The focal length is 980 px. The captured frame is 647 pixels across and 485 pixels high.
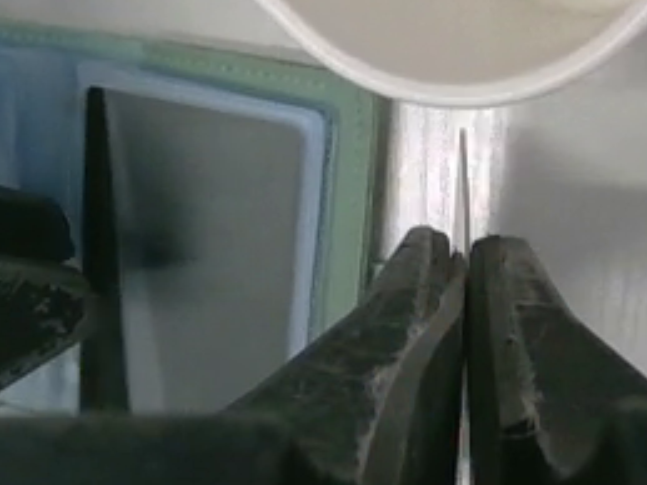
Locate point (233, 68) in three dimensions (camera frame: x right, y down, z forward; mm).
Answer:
(-19, -39, 219)

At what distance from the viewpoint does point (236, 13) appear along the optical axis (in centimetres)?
21.5

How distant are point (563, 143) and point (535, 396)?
0.386 feet

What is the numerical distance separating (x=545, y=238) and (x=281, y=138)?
0.062 meters

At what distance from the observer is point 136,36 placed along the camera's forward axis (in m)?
0.228

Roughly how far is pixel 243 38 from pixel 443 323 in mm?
129

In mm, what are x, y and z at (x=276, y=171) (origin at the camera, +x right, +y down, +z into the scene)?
(-10, -16, 223)

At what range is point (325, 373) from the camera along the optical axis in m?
0.091

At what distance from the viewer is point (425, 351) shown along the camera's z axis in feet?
0.309

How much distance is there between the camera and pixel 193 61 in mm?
223

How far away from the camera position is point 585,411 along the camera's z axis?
79mm

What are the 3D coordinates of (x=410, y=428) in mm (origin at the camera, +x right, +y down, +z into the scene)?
(7, 14, 76)

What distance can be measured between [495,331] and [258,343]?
141mm

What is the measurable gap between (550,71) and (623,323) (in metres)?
0.101

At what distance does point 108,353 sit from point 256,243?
5.2 cm

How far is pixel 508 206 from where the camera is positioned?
0.659ft

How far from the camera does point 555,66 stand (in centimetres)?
11.0

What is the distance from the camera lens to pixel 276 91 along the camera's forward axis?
21.7 centimetres
